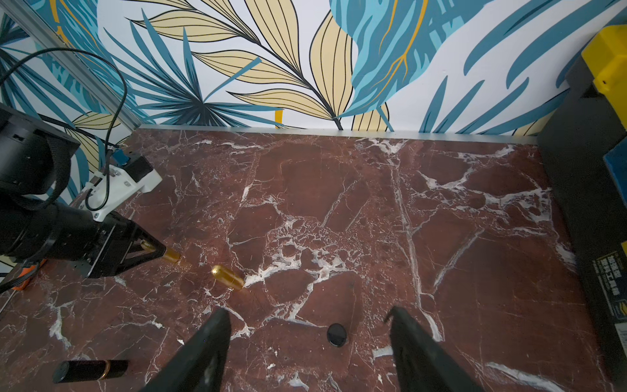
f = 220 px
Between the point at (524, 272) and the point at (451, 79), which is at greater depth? Of the two, the point at (524, 272) and the point at (451, 79), the farther is the point at (451, 79).
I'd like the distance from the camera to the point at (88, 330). As far as I can tell, the point at (88, 330) is 36.1 cm from the camera.
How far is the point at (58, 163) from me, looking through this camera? The estimated depth of the point at (58, 163) from the camera is 21.5 cm.
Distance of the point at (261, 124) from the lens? Relative to the camera, the point at (261, 124) sits at a depth of 57.0 cm.
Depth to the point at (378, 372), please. Looking through the camera, the point at (378, 372) is about 26.1 cm away.
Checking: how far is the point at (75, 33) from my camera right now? The distance between the camera and the point at (75, 33) comes out to 50.4 cm.
